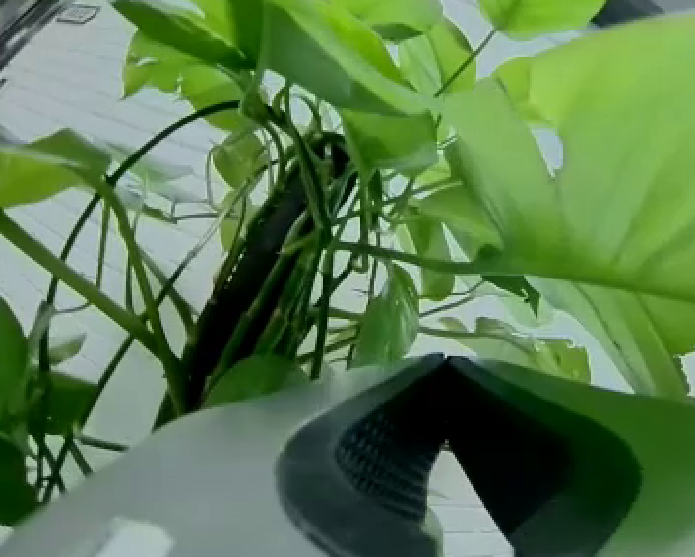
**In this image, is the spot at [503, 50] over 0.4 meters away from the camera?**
yep

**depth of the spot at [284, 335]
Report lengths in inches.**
Estimated at 10.3 inches.

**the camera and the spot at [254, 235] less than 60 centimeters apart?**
yep

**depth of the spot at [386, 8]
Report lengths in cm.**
17.3 centimeters or so.

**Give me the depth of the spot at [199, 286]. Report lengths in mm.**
598 millimeters.

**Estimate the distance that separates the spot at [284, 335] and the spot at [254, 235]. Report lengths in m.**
That's roughly 0.091 meters.

